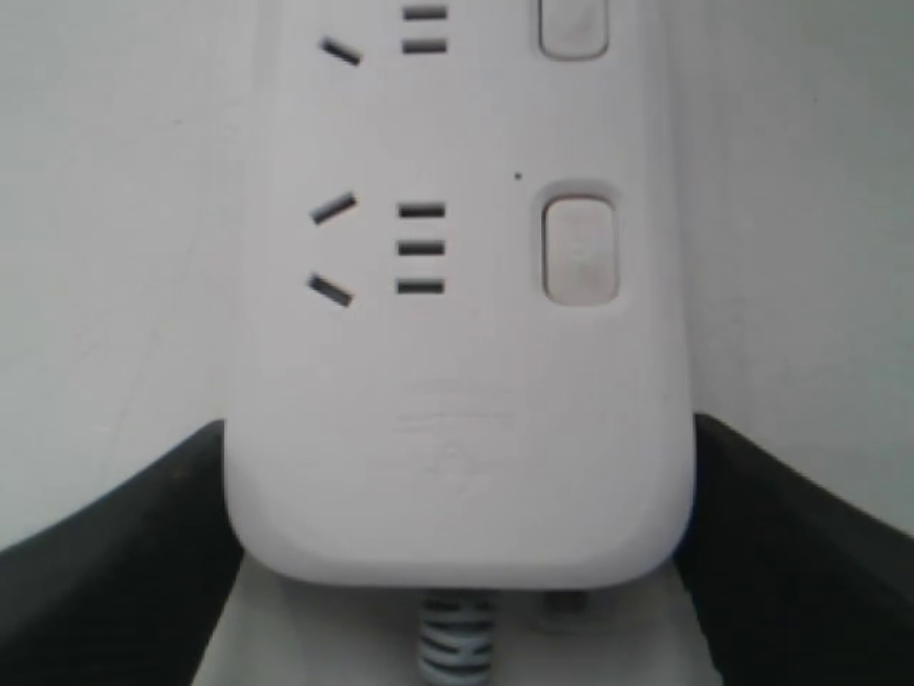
What's the minimum gripper opening that fits around the switch at <579, 227>?
Answer:
About 1.1 centimeters
Estimate how far from the lens the power strip at <461, 413> is.
Answer:
About 10.5 centimeters
How far from the camera would you say the switch at <579, 227> is?
Answer:
About 11.1 centimeters
How long is the switch at <579, 227> physically?
Answer:
About 1.7 centimeters
